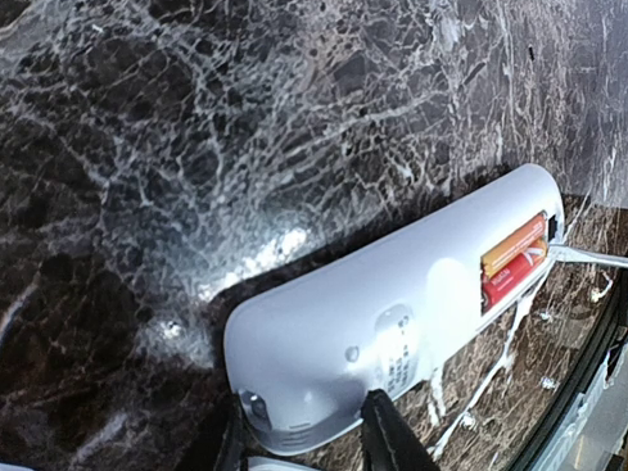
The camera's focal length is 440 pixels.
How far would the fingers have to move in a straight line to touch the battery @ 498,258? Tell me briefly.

0.073 m in a straight line.

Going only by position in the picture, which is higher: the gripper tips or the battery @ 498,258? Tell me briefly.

In the picture, the battery @ 498,258 appears higher than the gripper tips.

